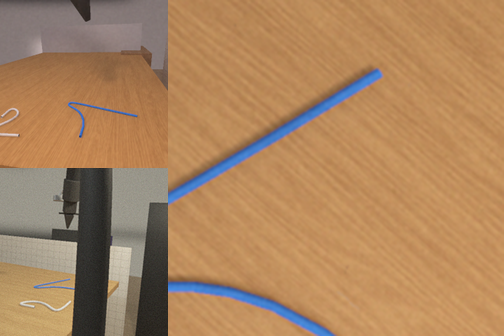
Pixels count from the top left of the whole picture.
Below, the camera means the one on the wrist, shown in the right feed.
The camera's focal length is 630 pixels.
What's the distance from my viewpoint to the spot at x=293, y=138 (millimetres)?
379 millimetres.
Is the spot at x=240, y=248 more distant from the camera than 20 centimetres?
Yes.
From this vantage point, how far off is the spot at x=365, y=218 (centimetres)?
38.3 centimetres.
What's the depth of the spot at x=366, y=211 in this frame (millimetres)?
384 millimetres.
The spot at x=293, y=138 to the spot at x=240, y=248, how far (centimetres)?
7.4 centimetres.
